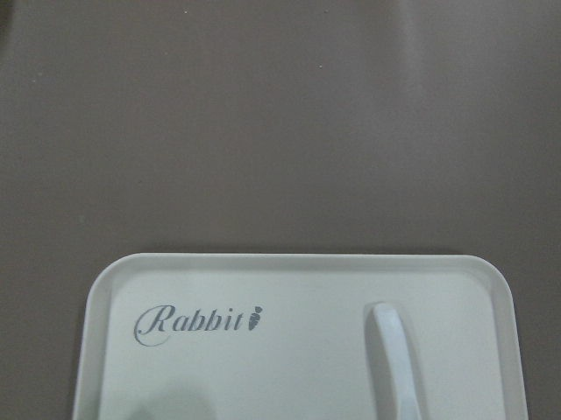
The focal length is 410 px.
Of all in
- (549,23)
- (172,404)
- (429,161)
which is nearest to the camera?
(172,404)

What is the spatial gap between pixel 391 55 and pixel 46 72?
0.286 m

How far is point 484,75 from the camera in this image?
37.1 centimetres

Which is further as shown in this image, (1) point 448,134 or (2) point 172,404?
(1) point 448,134

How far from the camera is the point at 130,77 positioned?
32.5 centimetres

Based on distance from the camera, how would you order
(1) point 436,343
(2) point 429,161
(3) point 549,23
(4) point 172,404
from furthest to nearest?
(3) point 549,23
(2) point 429,161
(1) point 436,343
(4) point 172,404

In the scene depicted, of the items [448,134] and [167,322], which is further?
[448,134]

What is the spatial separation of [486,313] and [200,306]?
0.713 ft

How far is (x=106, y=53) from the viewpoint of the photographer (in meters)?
0.328

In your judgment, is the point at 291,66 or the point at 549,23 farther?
the point at 549,23

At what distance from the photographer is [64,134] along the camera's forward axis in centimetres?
30.7

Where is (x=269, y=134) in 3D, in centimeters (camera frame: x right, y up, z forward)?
(-0.9, 6.3, 32.9)

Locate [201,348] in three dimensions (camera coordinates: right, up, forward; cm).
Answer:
(-5.5, -9.4, 28.1)

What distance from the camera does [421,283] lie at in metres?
0.313

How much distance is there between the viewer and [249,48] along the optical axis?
0.346 meters

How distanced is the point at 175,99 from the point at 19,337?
203mm

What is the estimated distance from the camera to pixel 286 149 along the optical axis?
1.074 ft

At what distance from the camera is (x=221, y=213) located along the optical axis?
0.307m

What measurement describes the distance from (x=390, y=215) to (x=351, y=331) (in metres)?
0.095

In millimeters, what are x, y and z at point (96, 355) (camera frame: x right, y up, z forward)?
(-122, -95, 270)

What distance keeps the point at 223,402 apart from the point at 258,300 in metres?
0.071

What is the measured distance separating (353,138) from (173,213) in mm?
157

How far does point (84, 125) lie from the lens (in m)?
0.310
